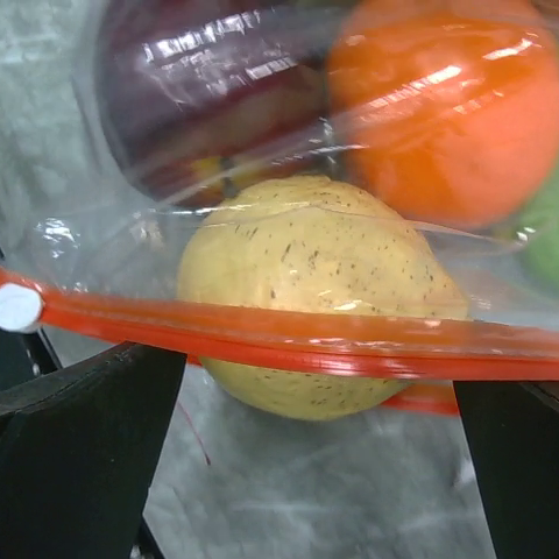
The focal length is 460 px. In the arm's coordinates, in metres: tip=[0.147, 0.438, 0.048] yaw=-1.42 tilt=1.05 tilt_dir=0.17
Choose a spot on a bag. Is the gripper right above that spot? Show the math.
Bag: at (373, 255)
Going straight down, the gripper lands at: (314, 333)
Gap right in the image ≈ 0.017 m
Gap up in the image ≈ 0.019 m
Image right, in the arm's axes = (cos(yaw), sin(yaw)) = (cos(-1.42), sin(-1.42)) = (0.150, -0.989)
Image up, in the arm's axes = (-sin(yaw), cos(yaw)) = (0.989, 0.150)
Move = gap right · image right + gap up · image up = 0.017 · (0.150, -0.989) + 0.019 · (0.989, 0.150) = (0.021, -0.014) m
Goal = tip + move = (0.147, 0.438) + (0.021, -0.014) = (0.168, 0.424) m
Distance to move = √(0.021² + (-0.014)²) = 0.025 m
Lined up (within 0.02 m)? 0.025 ≥ 0.02, so no
